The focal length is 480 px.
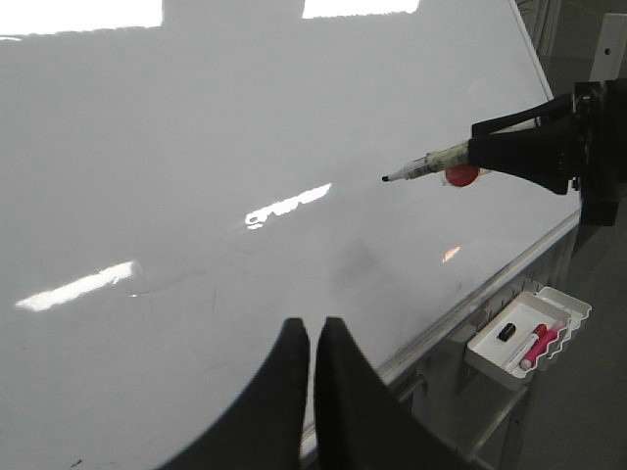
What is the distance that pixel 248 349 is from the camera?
375mm

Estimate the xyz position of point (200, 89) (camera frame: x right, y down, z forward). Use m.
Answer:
(-0.092, -0.102, 0.393)

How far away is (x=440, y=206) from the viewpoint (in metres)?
0.567

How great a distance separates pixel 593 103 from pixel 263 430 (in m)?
0.342

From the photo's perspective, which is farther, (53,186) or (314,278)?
(314,278)

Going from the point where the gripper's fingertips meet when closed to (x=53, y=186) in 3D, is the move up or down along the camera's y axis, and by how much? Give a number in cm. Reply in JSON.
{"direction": "up", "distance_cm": 5.1}

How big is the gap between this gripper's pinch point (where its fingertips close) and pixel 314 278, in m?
0.315

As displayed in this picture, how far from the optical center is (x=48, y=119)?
317 mm

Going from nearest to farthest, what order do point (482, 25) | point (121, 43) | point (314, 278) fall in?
1. point (121, 43)
2. point (314, 278)
3. point (482, 25)

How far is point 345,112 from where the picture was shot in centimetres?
49.8

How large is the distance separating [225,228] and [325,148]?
14.2 centimetres

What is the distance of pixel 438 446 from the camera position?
0.066 metres

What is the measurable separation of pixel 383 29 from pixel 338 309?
0.329 meters

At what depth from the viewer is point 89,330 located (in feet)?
1.011

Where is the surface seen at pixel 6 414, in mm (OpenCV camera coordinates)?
(-173, 112, 273)

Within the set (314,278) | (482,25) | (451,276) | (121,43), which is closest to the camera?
(121,43)

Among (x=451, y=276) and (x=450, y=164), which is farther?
(x=451, y=276)

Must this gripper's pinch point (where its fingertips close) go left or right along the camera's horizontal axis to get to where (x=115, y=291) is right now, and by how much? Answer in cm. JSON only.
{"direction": "left", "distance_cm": 13.2}

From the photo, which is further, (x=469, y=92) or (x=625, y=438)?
(x=625, y=438)

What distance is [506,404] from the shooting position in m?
0.998

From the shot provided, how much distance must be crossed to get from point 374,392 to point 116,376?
0.279 meters

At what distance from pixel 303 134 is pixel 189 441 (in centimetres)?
27.2

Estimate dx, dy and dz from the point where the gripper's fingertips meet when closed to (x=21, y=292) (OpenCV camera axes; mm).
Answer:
(-174, 13, 173)

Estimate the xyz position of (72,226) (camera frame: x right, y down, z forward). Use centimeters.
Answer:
(-15.6, 0.7, 31.4)

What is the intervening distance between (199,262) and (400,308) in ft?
0.730

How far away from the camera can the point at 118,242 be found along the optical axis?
0.329m

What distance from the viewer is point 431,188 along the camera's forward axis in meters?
0.564
